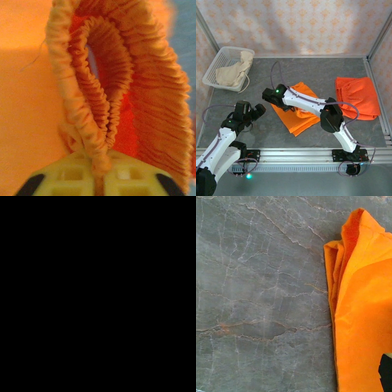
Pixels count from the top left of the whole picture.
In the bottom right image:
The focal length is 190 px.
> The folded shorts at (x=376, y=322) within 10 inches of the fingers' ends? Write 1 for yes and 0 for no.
1
